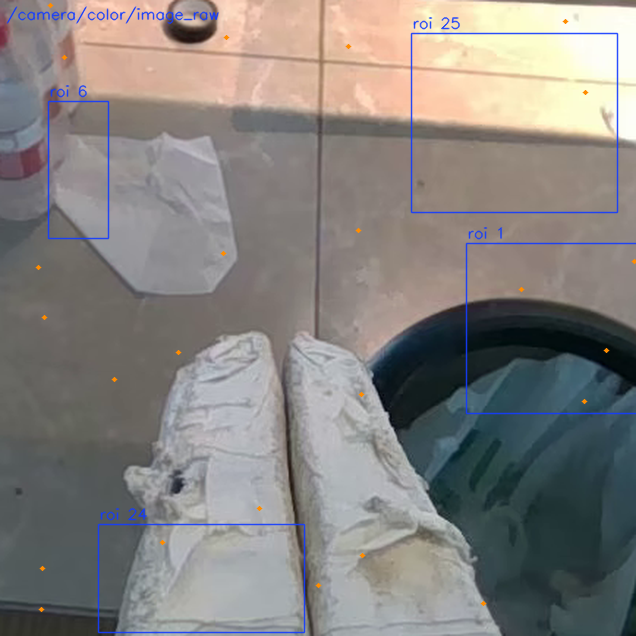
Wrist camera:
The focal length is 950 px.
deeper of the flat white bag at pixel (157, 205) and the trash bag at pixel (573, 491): The flat white bag.
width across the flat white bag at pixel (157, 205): 6 inches.
